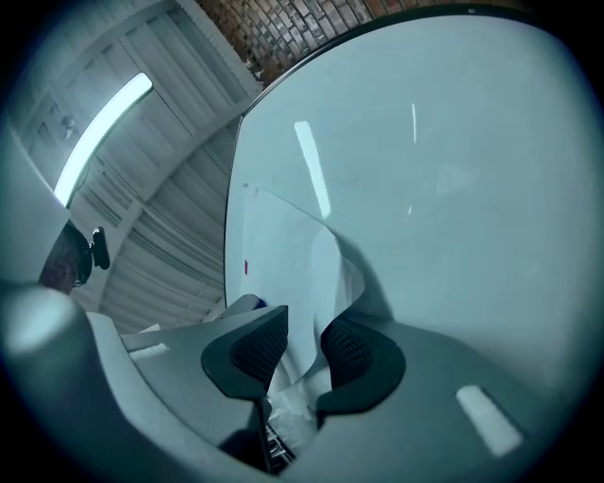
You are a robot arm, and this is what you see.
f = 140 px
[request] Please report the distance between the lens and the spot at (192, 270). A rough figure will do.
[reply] about 139 cm
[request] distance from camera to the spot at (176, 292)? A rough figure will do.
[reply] about 133 cm
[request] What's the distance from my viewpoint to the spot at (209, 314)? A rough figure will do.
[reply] about 175 cm
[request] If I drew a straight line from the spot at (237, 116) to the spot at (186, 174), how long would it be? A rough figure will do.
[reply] about 72 cm
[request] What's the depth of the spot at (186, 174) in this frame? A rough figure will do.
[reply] about 105 cm
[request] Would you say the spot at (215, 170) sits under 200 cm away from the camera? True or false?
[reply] true
